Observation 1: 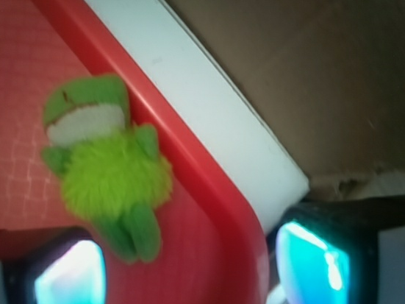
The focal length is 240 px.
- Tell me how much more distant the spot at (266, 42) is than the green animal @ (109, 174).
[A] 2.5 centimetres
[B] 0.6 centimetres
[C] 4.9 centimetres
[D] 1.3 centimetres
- [A]
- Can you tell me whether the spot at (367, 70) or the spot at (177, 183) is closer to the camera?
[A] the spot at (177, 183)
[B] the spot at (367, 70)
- [B]
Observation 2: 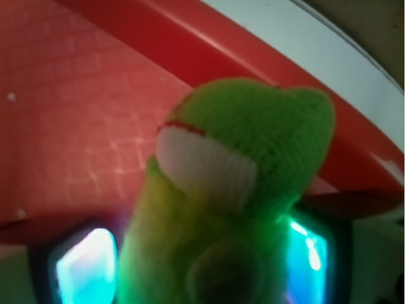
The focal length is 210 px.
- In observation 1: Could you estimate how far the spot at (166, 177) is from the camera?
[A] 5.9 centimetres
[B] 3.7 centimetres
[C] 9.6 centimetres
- [C]
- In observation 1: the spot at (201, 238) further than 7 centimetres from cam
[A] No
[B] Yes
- [B]
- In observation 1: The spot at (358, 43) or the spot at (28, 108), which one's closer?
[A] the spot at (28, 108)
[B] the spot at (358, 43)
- [B]
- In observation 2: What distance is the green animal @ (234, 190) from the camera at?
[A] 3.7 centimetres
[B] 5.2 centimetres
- [B]
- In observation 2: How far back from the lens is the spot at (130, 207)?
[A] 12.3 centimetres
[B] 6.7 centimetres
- [B]
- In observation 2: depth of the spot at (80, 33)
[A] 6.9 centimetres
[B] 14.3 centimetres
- [A]
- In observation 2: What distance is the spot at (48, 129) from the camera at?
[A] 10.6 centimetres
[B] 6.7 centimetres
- [B]
